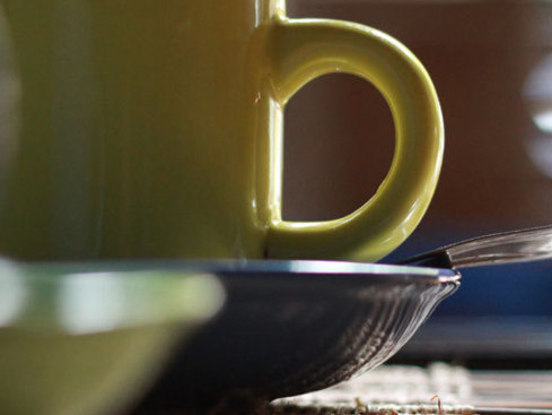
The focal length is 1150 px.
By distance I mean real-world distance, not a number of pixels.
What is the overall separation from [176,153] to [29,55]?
0.19 ft

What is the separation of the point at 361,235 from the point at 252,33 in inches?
3.0

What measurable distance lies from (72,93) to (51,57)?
0.05 ft

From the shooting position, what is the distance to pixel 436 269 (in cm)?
30

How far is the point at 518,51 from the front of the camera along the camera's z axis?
8.57 feet

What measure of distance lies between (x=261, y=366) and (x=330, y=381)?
30 mm

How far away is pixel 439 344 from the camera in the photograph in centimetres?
65

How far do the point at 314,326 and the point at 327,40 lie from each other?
139mm

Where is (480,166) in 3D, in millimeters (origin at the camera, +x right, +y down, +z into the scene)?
(458, -91, 2583)

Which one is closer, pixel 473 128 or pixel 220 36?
pixel 220 36

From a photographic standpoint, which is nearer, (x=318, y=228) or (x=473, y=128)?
(x=318, y=228)

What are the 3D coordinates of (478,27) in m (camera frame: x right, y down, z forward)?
(0.46, -0.41, 2.61)

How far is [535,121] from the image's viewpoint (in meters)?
2.59

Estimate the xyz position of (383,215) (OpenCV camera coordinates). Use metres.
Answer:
(0.04, 0.00, 0.39)

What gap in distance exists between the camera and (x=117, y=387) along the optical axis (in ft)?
0.66

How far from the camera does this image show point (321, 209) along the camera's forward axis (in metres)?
2.60

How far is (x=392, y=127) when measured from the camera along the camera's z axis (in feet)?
8.61

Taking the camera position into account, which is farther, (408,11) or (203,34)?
(408,11)

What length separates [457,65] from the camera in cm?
261

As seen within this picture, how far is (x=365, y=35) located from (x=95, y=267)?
17 cm

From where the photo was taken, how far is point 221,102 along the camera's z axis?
0.37 metres
